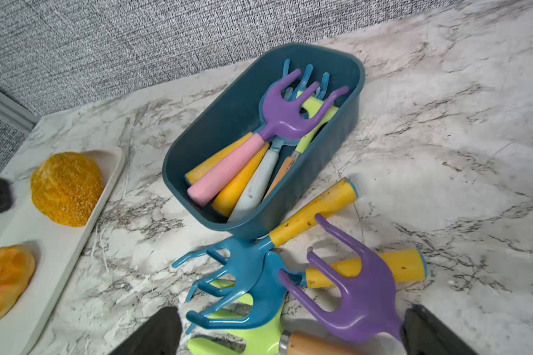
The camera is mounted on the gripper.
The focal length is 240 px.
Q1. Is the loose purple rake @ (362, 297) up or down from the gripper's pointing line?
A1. down

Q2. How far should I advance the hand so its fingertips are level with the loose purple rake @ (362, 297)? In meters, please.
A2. 0.076 meters

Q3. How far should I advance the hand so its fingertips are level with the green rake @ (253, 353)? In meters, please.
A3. 0.065 meters

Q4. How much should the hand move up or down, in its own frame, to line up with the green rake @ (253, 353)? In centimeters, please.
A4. 13.0 centimeters down

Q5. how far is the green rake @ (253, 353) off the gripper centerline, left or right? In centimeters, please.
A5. 3.4 centimeters to the left

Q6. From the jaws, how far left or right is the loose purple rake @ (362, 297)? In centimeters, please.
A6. 5.7 centimeters to the right

